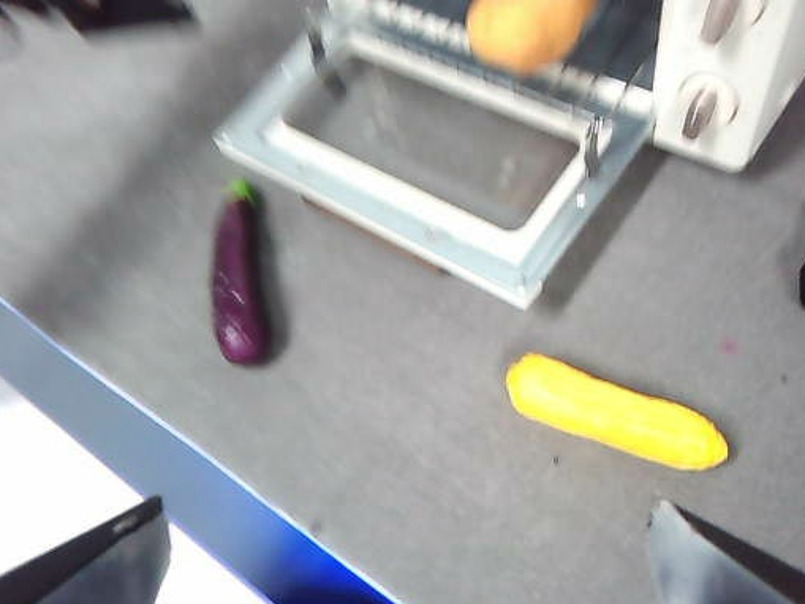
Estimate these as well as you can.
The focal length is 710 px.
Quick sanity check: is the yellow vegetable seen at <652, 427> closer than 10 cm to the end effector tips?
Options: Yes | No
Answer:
No
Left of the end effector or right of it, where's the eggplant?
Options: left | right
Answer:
left
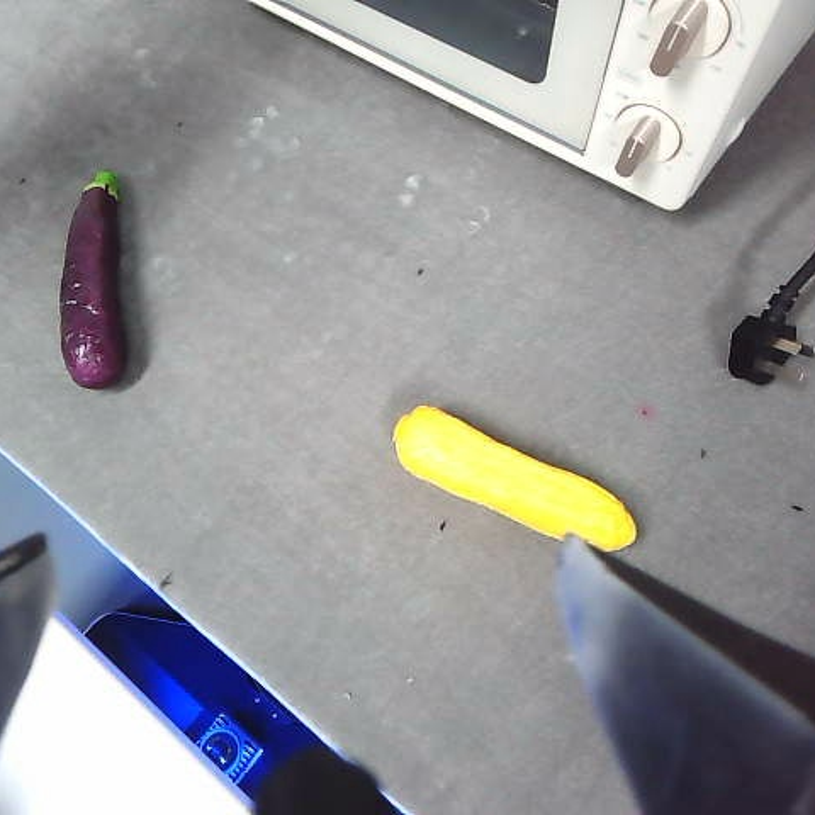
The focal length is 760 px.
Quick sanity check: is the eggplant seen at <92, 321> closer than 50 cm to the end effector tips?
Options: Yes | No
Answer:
Yes
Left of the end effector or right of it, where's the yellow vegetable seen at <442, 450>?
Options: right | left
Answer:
right
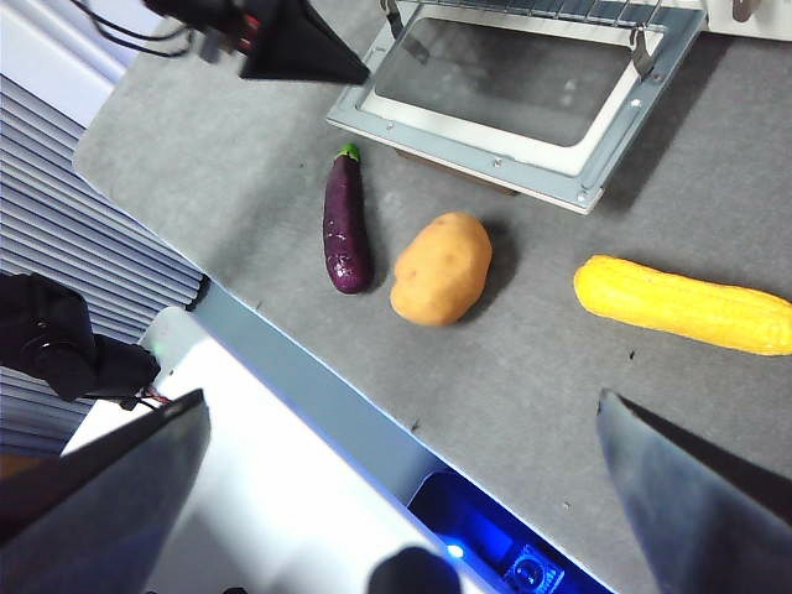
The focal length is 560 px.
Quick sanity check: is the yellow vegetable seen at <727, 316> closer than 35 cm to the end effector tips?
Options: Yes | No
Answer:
Yes
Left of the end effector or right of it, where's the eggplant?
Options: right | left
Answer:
left
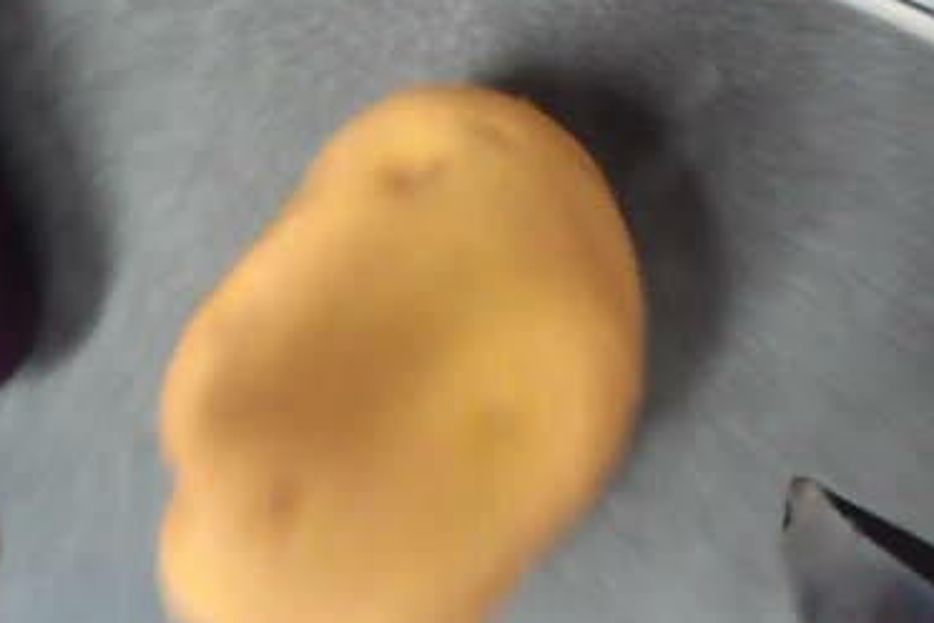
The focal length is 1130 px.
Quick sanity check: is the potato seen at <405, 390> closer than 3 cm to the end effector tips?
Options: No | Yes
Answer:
Yes
